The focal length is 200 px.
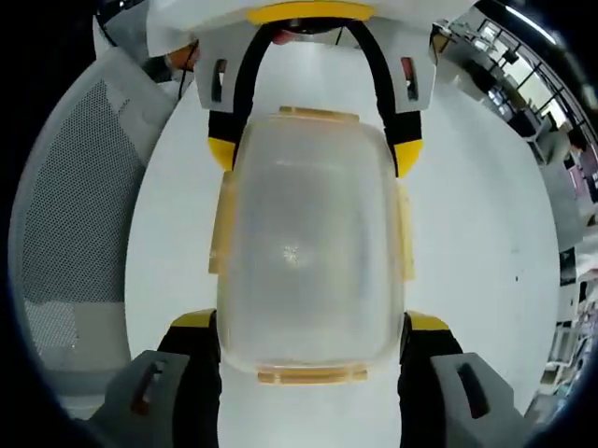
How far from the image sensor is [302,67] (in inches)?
10.07

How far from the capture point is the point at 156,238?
0.166m

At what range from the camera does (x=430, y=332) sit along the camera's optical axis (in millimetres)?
89

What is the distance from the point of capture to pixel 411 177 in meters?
0.212

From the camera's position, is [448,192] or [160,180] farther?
[448,192]

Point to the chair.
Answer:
(75,215)

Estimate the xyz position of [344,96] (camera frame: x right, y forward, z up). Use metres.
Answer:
(0.055, 0.240, 0.191)

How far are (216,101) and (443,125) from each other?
35.7cm

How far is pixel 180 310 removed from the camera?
0.151 m

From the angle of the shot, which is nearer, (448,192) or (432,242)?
(432,242)

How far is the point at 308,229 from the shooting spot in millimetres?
184

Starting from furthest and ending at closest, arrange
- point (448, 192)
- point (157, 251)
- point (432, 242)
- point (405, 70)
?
1. point (448, 192)
2. point (432, 242)
3. point (157, 251)
4. point (405, 70)

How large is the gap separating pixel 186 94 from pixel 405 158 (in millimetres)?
329

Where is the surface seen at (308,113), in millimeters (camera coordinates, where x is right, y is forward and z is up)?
(2, 168, 109)

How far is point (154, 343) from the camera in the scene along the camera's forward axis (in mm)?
136

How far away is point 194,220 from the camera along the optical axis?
0.175m

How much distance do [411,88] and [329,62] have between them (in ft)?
0.994

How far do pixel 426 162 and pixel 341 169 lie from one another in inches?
5.20
